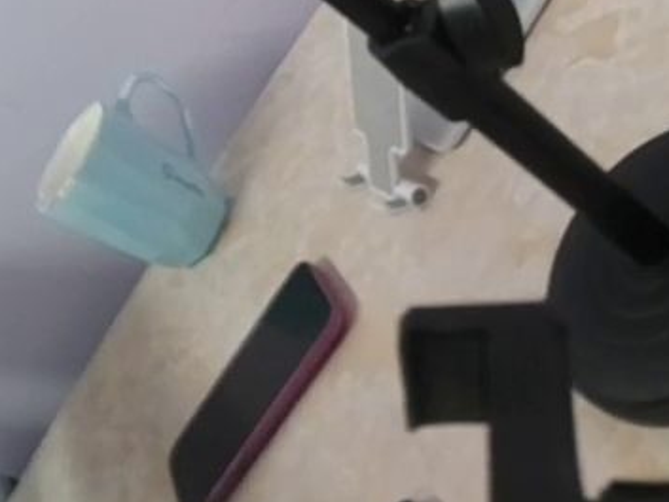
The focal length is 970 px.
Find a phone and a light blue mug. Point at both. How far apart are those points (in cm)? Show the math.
Phone: at (302, 324), depth: about 49.1 cm
Light blue mug: at (133, 192), depth: about 59.7 cm
Gap across the image: about 14.7 cm
Depth gap = 59.7 - 49.1 = 10.6 cm
Straight-line distance = sqrt(gap across the image^2 + depth gap^2) = sqrt(14.7^2 + 10.6^2) = 18.1 cm
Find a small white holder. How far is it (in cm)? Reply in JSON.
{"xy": [395, 124], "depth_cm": 47.3}
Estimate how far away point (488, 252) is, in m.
0.426
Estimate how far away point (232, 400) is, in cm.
51.0
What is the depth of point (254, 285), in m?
0.578
